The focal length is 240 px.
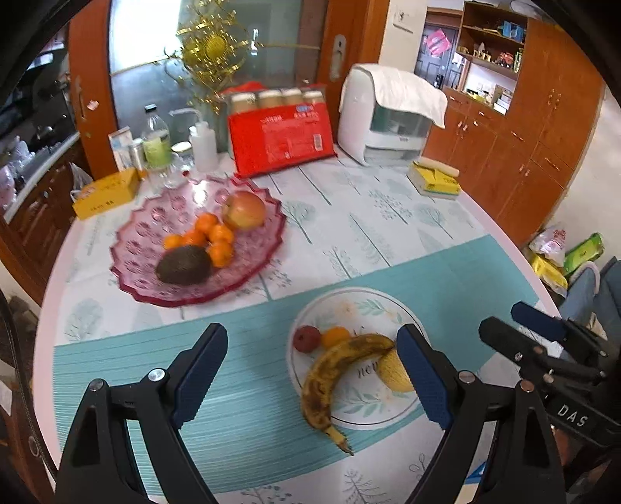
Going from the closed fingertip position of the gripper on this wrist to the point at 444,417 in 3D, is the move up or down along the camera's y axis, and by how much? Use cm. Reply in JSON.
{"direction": "down", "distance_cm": 1.7}

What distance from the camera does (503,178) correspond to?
4.390 ft

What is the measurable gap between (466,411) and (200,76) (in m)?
0.752

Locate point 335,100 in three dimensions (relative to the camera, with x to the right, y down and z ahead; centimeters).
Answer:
(8.0, -50.5, 61.2)

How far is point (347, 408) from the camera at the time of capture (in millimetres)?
243

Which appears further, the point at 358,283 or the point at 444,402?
the point at 358,283

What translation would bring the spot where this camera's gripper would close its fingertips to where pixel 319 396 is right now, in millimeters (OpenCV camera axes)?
(11, 106, 94)

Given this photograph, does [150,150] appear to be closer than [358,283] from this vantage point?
No

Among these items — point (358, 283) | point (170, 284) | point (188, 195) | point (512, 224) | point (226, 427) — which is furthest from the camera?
point (512, 224)

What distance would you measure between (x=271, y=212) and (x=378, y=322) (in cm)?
22.9

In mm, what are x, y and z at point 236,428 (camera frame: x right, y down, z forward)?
(-82, 186, 213)

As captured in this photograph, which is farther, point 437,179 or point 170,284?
point 437,179

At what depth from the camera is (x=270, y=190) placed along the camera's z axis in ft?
1.650

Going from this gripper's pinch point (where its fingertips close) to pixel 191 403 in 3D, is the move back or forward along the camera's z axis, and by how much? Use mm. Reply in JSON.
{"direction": "back", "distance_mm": 62}

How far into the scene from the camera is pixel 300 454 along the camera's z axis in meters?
0.202

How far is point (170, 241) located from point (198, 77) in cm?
48.2

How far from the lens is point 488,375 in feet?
0.883

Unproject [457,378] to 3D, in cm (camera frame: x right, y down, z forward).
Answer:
(5.4, 4.2, 6.8)

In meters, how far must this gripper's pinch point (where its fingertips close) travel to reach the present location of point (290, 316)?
0.192

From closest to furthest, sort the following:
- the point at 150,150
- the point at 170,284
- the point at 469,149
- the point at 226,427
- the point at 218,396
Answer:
the point at 226,427, the point at 218,396, the point at 170,284, the point at 150,150, the point at 469,149

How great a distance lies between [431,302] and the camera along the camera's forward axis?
0.355 metres

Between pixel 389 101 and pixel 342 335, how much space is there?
0.529 m

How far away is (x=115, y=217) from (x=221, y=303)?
36.9 centimetres

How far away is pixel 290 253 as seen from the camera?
0.390 m

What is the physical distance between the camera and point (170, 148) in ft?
1.592

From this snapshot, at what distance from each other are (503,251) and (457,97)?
1.900 meters

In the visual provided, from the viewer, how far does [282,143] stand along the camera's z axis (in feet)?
1.660
